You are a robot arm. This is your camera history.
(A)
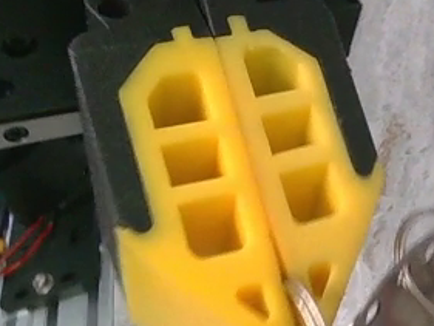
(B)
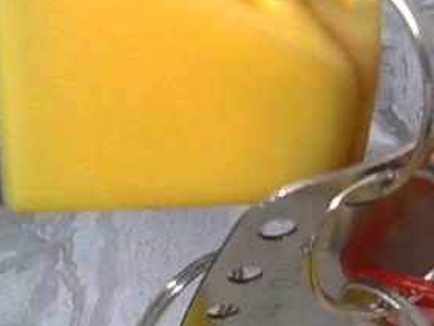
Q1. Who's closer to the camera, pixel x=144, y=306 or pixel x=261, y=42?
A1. pixel x=261, y=42

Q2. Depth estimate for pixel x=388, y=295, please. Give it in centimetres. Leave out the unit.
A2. 7

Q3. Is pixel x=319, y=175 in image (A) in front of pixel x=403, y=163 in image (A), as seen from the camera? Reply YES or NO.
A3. YES.

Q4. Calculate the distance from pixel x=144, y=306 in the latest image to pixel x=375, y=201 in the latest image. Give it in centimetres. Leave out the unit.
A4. 32

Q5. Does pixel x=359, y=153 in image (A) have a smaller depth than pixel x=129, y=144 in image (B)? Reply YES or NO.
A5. NO.

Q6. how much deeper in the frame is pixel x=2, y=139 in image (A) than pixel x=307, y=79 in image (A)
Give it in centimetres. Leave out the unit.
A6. 5

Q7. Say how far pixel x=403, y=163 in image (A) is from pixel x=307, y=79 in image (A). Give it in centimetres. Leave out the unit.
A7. 29

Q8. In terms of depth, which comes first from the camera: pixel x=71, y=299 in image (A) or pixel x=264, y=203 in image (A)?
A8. pixel x=264, y=203 in image (A)

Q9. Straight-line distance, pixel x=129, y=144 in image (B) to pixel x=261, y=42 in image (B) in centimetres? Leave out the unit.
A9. 2

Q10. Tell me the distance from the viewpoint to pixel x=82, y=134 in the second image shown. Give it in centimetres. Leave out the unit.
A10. 6

